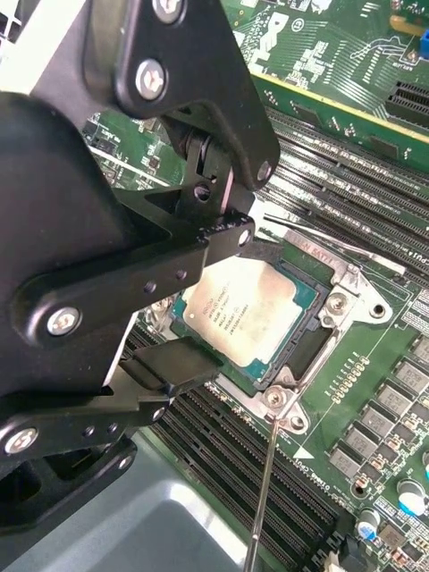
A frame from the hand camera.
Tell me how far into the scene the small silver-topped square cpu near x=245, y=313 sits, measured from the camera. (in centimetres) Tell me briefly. Roughly 15.0cm from the viewpoint.
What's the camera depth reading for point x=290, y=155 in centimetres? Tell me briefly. Depth: 14.6cm.
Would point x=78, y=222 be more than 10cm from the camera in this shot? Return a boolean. false
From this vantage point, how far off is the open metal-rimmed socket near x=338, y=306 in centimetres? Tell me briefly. 13.6cm from the camera.
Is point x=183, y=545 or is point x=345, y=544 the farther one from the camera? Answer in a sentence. Point x=183, y=545 is the more distant one.
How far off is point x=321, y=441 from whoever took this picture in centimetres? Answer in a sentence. I'd say 14.3cm.
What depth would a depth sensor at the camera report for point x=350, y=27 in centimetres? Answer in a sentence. I'd say 13.6cm.
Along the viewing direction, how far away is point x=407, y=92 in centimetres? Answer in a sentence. Point x=407, y=92 sits about 11.9cm away.
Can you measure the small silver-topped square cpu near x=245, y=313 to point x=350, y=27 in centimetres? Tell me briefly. 12.0cm
